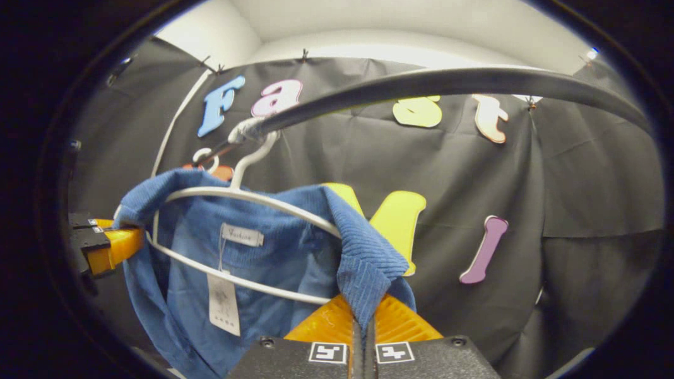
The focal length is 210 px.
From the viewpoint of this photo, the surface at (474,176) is 605 millimetres away.
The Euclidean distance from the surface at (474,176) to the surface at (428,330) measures 707 millimetres.
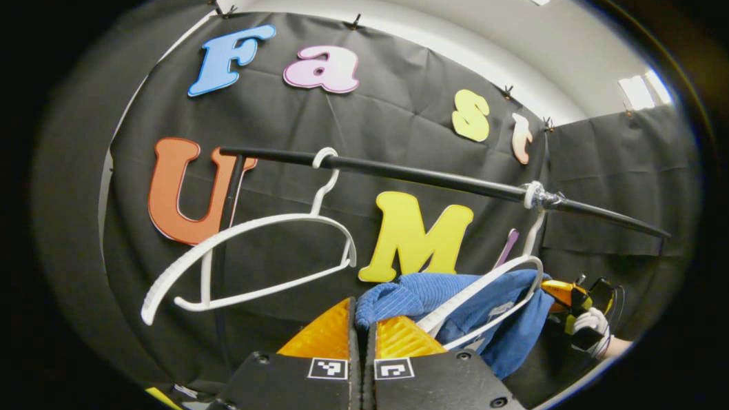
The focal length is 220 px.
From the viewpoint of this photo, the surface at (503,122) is 717 millimetres away.
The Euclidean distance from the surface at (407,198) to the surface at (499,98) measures 708 millimetres.
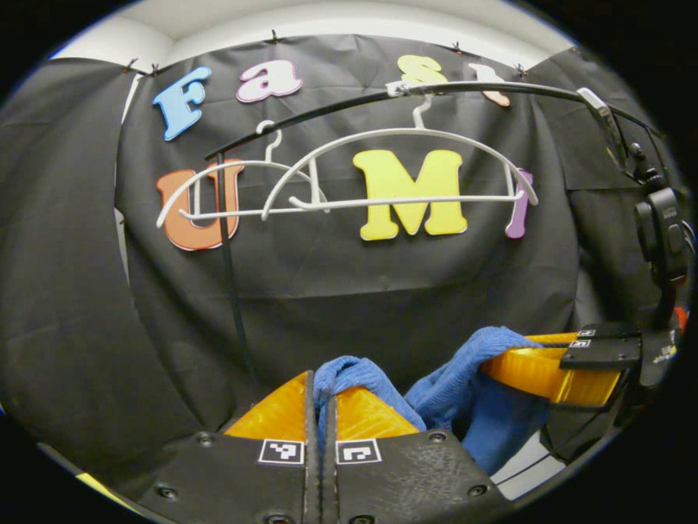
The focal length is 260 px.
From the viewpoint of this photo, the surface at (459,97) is 623 millimetres away.
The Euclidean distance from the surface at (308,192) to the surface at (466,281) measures 564 millimetres.
